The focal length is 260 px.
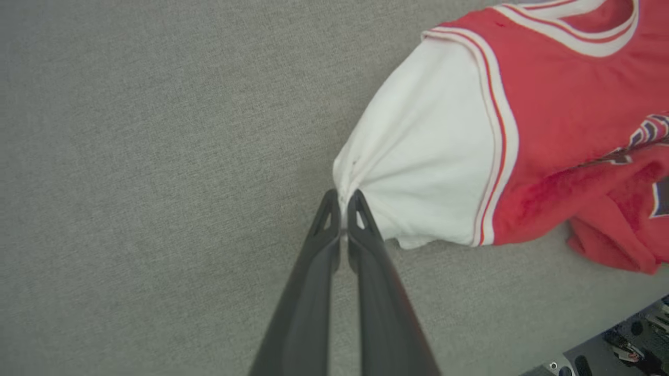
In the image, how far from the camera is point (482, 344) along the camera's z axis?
0.19m

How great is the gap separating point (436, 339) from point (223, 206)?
0.19 metres

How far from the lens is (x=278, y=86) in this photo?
0.19 m

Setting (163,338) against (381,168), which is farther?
(163,338)

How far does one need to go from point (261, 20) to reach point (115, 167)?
158mm

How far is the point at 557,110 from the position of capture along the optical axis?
0.17 meters

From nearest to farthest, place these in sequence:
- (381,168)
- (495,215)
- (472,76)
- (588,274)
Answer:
(381,168), (472,76), (495,215), (588,274)

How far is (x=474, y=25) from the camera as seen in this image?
0.581ft

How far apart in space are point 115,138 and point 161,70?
0.205 ft

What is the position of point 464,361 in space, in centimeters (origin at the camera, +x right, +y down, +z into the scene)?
(10.2, 14.3, 19.4)

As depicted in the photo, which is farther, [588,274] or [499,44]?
[588,274]

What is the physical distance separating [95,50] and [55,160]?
0.09 m

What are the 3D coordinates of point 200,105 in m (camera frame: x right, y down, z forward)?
(-0.100, -0.056, 0.190)

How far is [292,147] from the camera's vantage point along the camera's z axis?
0.616 feet

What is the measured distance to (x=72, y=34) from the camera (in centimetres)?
19.9

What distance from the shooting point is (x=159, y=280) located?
0.18 m

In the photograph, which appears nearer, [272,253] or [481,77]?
[481,77]

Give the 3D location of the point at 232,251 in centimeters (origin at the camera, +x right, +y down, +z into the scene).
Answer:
(-7.3, 5.2, 18.3)

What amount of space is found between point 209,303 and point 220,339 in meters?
0.03

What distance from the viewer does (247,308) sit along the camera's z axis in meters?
0.18

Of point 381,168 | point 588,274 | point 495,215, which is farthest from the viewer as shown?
point 588,274

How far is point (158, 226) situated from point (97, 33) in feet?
0.56

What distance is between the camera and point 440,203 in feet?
0.52
